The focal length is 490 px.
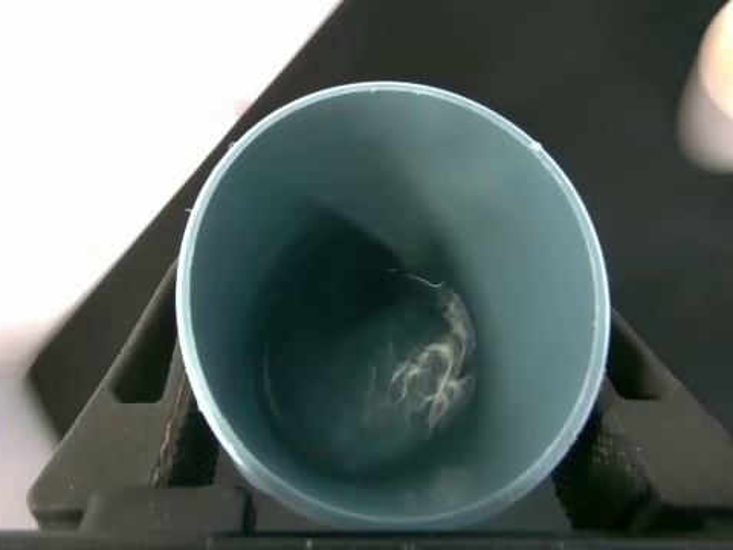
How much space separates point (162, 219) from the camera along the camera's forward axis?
474 millimetres

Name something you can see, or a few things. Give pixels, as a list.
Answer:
- teal tumbler [484, 199]
- little water [431, 381]

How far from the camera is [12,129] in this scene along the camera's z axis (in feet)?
1.04

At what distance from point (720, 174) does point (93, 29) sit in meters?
0.41

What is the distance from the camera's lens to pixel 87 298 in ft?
1.64

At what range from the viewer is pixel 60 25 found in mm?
289

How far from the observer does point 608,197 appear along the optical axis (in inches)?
13.35

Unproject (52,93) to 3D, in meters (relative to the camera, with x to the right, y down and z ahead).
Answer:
(-0.216, -0.125, 0.318)

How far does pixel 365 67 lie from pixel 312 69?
5.1cm

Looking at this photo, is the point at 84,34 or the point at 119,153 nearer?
the point at 84,34

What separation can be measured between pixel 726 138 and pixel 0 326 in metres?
0.60

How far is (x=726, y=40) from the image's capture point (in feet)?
0.77

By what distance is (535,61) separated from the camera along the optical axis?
364mm

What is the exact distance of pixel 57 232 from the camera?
0.42 metres

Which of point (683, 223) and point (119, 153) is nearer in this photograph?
point (683, 223)

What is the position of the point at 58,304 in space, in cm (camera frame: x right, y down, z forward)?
(-32.4, 3.1, 49.1)

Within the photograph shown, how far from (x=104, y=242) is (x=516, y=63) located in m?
0.40

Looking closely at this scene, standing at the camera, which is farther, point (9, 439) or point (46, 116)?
point (9, 439)
